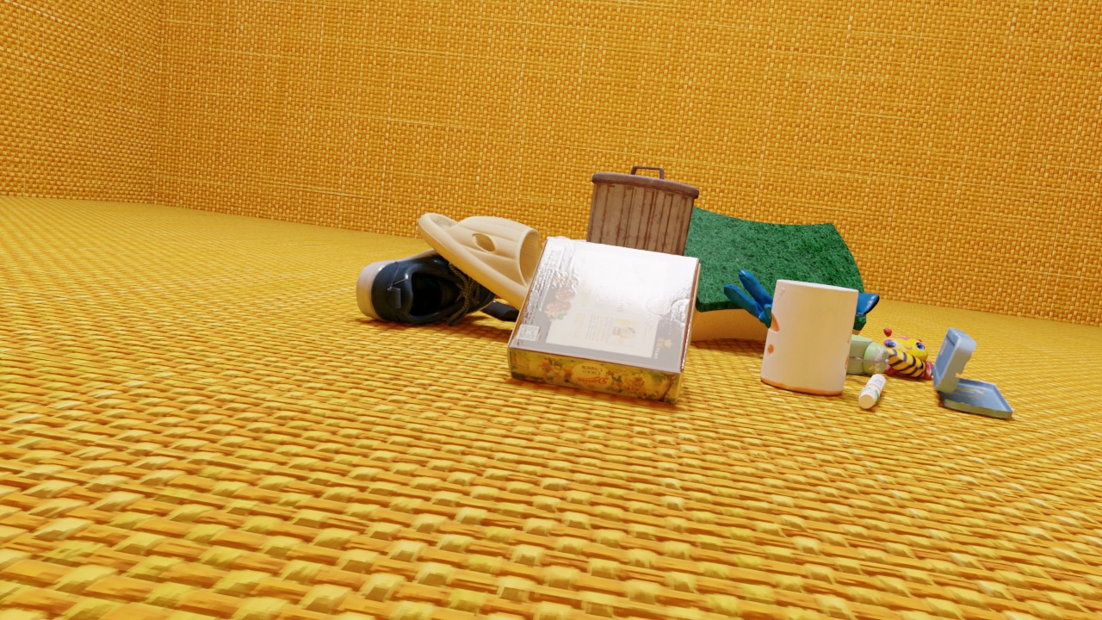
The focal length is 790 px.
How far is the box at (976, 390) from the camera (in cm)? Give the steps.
Edge pixels: (949, 328), (997, 418)
Real size parallel to the image plane ≈ 11.2 cm
Size in pixels = √((997 - 949)² + (418 - 328)²) = 102 px
Depth = focal length × real size / size in pixels = 790 × 11.2 / 102 = 86.7 cm
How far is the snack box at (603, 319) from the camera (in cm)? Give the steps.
Edge pixels: (519, 312), (690, 339)
Real size parallel to the image plane ≈ 15.2 cm
Size in pixels = √((690 - 519)² + (339 - 312)²) = 173 px
Depth = focal length × real size / size in pixels = 790 × 15.2 / 173 = 69.4 cm
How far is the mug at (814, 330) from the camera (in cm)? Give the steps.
Edge pixels: (818, 283), (801, 392)
Real size parallel to the image plane ≈ 11.2 cm
Size in pixels = √((818 - 801)² + (392 - 283)²) = 110 px
Depth = focal length × real size / size in pixels = 790 × 11.2 / 110 = 80.4 cm
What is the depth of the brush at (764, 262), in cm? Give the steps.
Edge pixels: (685, 255), (841, 236)
Real size parallel to the image plane ≈ 21.6 cm
Size in pixels = √((841 - 685)² + (255 - 236)²) = 157 px
Depth = focal length × real size / size in pixels = 790 × 21.6 / 157 = 108.7 cm
